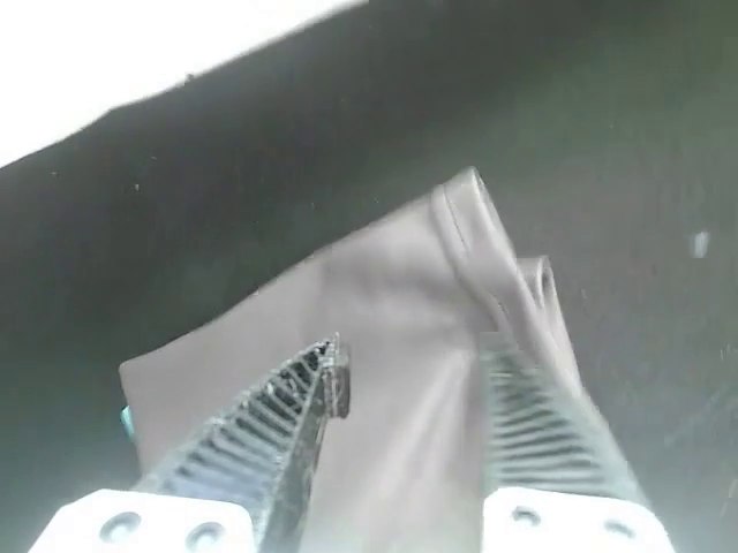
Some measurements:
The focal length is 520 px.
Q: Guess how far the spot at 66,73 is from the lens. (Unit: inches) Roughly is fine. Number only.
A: 12
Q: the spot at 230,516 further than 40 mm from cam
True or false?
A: true
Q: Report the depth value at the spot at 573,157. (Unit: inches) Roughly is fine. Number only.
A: 11
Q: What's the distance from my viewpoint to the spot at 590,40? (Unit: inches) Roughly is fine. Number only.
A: 12
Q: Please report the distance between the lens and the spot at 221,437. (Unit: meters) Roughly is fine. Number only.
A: 0.10
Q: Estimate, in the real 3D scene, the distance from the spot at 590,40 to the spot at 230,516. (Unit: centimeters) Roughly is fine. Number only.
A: 31
